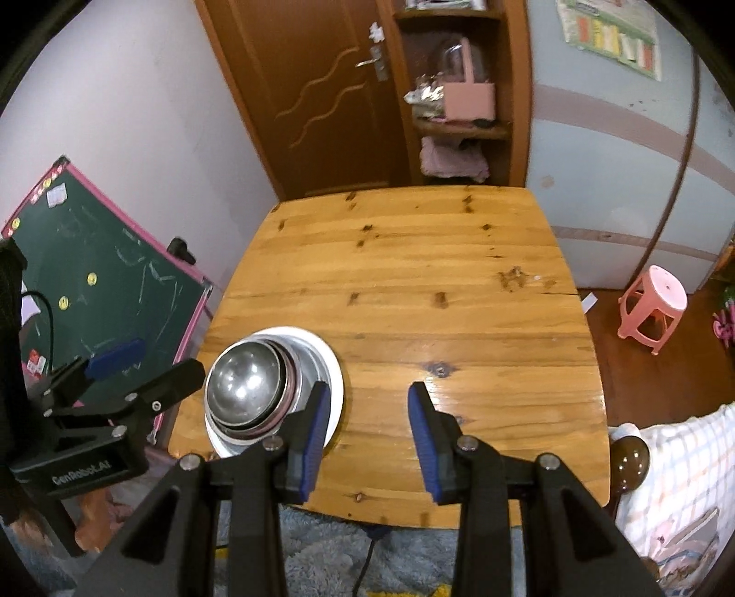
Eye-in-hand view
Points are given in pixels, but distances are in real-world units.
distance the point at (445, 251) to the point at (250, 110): 147.6 cm.
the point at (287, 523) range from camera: 26.9 cm.
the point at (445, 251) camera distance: 47.4 cm.
